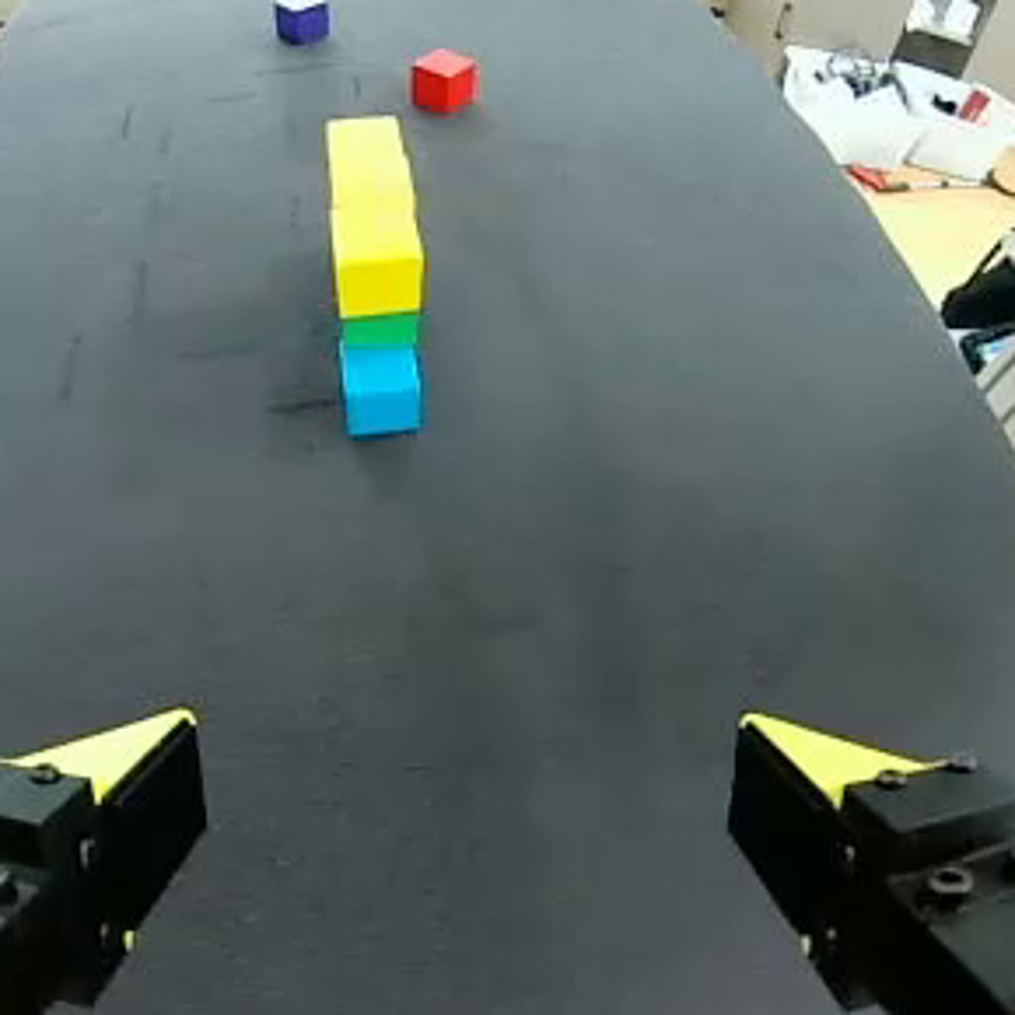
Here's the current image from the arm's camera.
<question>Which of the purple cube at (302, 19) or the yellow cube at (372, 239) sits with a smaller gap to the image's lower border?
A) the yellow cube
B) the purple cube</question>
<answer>A</answer>
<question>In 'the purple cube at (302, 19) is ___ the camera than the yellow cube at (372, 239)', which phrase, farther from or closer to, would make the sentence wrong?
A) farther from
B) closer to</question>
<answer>B</answer>
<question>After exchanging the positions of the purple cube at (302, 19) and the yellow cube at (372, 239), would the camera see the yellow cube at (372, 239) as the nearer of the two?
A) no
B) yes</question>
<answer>A</answer>
